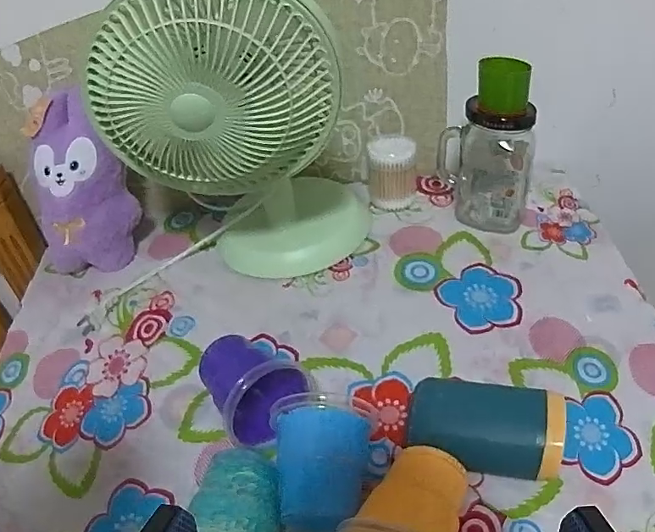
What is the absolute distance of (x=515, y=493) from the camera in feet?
1.082

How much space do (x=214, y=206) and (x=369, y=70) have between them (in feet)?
0.837

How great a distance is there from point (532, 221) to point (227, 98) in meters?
0.374

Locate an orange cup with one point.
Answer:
(407, 514)

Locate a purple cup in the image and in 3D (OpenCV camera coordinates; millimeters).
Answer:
[250,387], at (-56, 85, 363)

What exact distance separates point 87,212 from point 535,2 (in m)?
0.562

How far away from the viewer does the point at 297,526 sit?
0.307 metres

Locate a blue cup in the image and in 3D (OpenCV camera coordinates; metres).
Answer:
(319, 463), at (-0.006, 0.125, 0.315)

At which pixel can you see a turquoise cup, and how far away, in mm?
(237,514), 286 mm

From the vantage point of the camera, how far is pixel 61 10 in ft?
1.623

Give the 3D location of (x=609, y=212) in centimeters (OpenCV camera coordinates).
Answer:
(42.6, -9.9, 71.8)

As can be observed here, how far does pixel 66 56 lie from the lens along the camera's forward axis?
1.744ft

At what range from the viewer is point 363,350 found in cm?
45.5

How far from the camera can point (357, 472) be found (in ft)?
1.053

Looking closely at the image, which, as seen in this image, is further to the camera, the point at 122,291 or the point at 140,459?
the point at 122,291

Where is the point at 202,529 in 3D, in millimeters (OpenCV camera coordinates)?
(-78, 152, 275)

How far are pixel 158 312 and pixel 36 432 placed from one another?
0.179 metres

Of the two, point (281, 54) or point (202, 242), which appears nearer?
point (281, 54)

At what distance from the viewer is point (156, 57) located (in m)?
0.349

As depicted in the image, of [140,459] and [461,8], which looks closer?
[140,459]

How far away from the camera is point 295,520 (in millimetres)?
303
